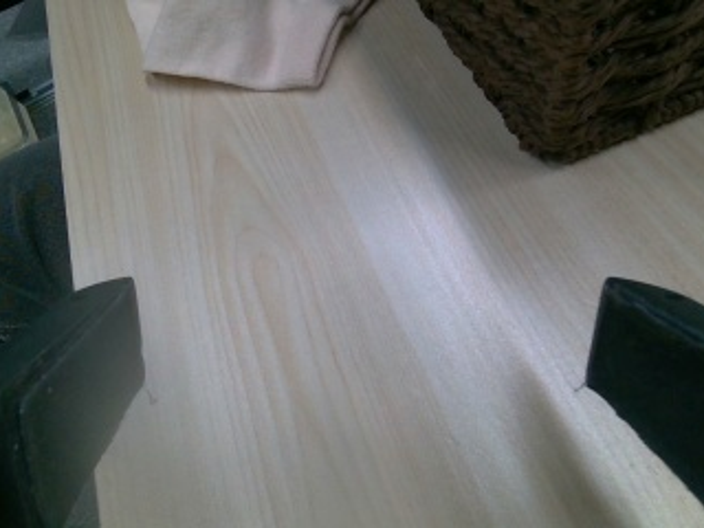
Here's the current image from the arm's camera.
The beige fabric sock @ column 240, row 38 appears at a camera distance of 21.5 centimetres.
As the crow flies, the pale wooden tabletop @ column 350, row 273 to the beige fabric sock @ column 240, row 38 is 13.1 centimetres.
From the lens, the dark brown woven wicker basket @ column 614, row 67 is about 13.0 centimetres away.
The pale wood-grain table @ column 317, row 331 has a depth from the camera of 15.1 centimetres.
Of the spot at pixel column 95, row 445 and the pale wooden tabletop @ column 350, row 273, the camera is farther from the pale wooden tabletop @ column 350, row 273.
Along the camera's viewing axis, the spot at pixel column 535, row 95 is 14.4 centimetres out.
